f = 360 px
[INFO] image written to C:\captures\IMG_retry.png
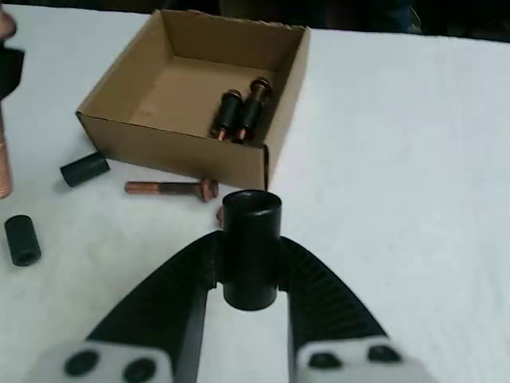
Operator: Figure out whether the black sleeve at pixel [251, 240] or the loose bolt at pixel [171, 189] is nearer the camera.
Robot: The black sleeve
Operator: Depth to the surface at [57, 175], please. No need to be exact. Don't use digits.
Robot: Thirty-one centimetres
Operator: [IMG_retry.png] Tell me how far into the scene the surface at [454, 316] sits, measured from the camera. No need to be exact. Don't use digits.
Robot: Twenty-three centimetres
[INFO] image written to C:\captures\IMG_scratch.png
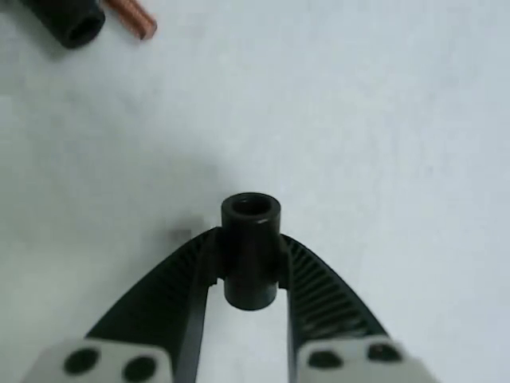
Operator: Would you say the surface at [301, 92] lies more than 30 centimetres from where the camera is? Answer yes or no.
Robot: No
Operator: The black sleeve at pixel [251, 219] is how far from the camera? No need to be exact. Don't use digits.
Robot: Eleven centimetres
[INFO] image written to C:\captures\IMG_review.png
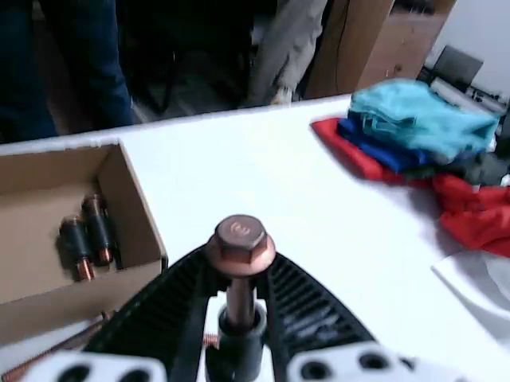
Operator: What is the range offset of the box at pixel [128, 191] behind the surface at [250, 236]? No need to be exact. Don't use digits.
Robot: Twenty centimetres
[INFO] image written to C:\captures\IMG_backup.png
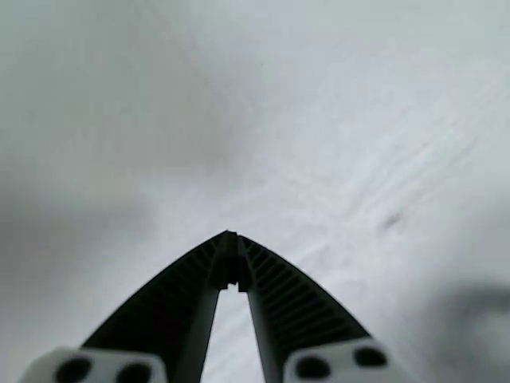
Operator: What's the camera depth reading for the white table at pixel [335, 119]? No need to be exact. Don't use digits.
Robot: Seventeen centimetres
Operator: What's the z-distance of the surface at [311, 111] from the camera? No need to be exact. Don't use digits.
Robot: Seventeen centimetres
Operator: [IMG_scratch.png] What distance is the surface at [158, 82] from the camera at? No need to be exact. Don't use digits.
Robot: Fourteen centimetres
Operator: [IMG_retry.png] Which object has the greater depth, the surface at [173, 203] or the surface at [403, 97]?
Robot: The surface at [403, 97]
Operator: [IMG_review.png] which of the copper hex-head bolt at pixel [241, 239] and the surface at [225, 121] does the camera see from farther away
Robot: The surface at [225, 121]
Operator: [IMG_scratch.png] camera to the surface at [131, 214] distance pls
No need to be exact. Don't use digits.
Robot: Fourteen centimetres
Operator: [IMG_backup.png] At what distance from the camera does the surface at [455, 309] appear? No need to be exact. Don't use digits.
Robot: Eighteen centimetres
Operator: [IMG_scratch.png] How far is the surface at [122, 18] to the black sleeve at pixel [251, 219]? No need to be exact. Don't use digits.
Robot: Nine centimetres
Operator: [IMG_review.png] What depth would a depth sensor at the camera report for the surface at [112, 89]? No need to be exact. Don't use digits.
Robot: Ninety-two centimetres
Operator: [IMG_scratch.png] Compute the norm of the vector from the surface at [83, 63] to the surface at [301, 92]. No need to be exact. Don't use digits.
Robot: Eight centimetres
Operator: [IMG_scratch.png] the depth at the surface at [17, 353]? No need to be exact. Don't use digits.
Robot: Fourteen centimetres
